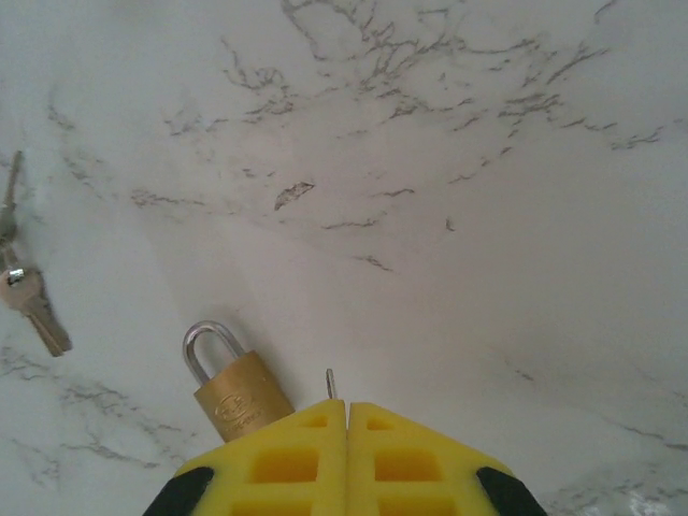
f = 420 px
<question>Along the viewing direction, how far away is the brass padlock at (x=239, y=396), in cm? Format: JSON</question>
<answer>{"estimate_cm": 13}</answer>
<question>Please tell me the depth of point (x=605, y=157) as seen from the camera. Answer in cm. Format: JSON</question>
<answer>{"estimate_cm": 11}</answer>
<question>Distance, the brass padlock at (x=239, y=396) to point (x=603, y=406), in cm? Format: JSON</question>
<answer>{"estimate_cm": 10}</answer>
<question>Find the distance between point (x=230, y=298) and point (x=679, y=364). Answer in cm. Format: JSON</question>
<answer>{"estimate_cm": 13}</answer>
